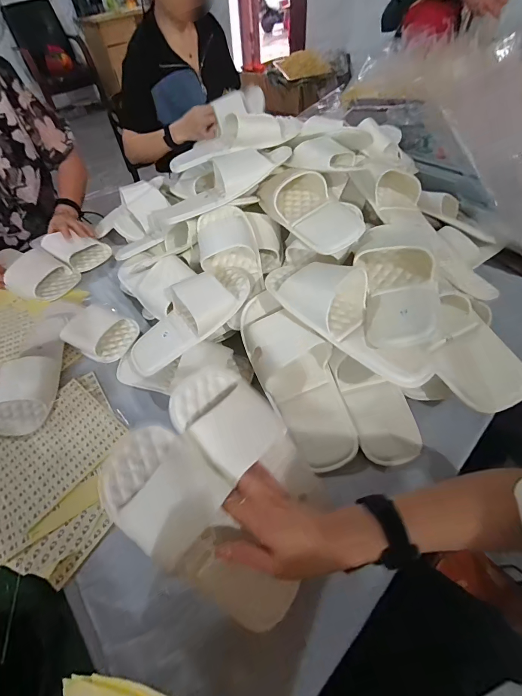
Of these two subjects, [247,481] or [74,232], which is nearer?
[247,481]

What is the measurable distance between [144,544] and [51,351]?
0.410 metres

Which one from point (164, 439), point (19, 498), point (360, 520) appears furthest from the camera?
point (19, 498)

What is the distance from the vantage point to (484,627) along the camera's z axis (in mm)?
480

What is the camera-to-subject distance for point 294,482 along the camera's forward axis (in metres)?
0.398

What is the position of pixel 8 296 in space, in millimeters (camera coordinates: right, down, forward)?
(-539, -113, 687)

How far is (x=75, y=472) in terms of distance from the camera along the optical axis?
472mm

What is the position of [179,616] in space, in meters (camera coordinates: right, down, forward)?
(-0.093, 0.299, 0.395)

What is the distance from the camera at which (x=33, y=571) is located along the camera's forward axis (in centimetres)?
40.4

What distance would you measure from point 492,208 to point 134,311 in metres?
0.767

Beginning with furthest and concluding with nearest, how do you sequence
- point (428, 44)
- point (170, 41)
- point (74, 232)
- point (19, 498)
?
point (428, 44)
point (170, 41)
point (74, 232)
point (19, 498)

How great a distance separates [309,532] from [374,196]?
57.0 cm

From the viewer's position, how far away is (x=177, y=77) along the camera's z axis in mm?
1036

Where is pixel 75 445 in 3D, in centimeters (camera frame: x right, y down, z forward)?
(-27.5, 14.2, 49.6)

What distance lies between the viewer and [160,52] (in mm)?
995

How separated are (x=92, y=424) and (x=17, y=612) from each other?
22.1 centimetres

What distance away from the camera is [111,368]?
576 millimetres

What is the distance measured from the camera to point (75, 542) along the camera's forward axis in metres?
0.425

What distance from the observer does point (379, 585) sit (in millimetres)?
403

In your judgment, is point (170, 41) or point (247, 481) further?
point (170, 41)

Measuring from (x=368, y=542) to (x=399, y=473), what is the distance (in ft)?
0.548

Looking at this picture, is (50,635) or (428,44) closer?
(50,635)

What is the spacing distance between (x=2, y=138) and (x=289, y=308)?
836 mm
